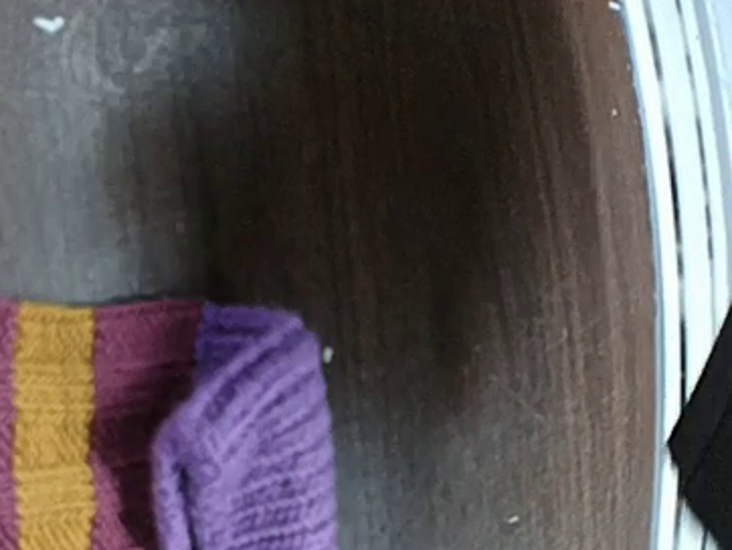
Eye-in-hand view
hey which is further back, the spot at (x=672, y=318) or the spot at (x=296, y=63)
The spot at (x=672, y=318).
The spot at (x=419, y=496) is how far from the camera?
Roughly 11.6 centimetres.
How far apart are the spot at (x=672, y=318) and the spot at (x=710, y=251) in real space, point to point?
Roughly 4.0 centimetres.
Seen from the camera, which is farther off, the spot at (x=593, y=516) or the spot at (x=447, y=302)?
The spot at (x=593, y=516).
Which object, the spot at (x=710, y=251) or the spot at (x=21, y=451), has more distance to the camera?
The spot at (x=710, y=251).
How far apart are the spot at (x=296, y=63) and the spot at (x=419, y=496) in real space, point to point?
Roughly 7.5 centimetres.
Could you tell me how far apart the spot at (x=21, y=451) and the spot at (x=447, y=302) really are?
Roughly 7.7 centimetres.
